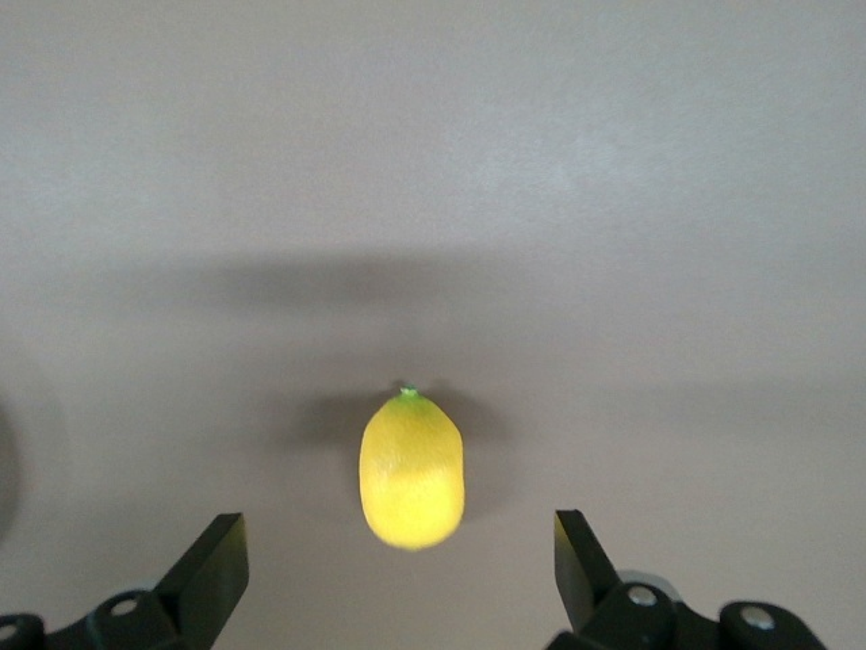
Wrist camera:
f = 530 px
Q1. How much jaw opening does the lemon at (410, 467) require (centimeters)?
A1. 5.5

